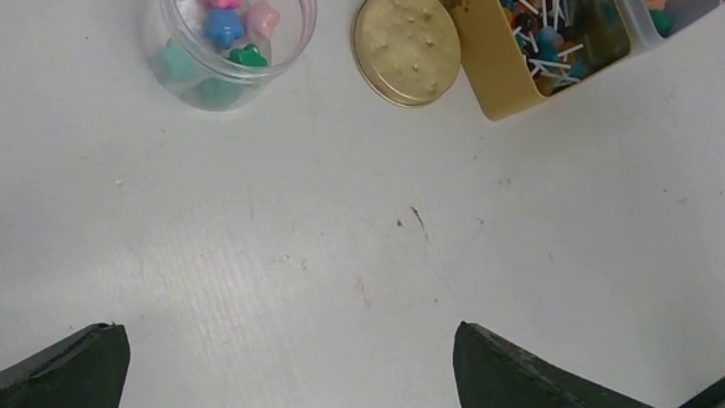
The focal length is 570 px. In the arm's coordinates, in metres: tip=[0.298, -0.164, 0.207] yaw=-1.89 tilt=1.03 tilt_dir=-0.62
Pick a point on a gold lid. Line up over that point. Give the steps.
Gold lid: at (406, 35)
Going straight down, the gripper lands at: (145, 326)
Gap right in the picture ≈ 0.166 m
Gap up in the picture ≈ 0.196 m
Picture right, in the arm's axes = (cos(yaw), sin(yaw)) = (cos(-1.89), sin(-1.89)) = (-0.314, -0.949)
Picture up, in the arm's axes = (-sin(yaw), cos(yaw)) = (0.949, -0.314)
Move = gap right × picture right + gap up × picture up = 0.166 × (-0.314, -0.949) + 0.196 × (0.949, -0.314) = (0.134, -0.219) m
Target = tip + move = (0.298, -0.164) + (0.134, -0.219) = (0.432, -0.383) m
Distance to move = √(0.134² + (-0.219)²) = 0.257 m
Lined up already (within 0.02 m)? 0.257 ≥ 0.02, so no
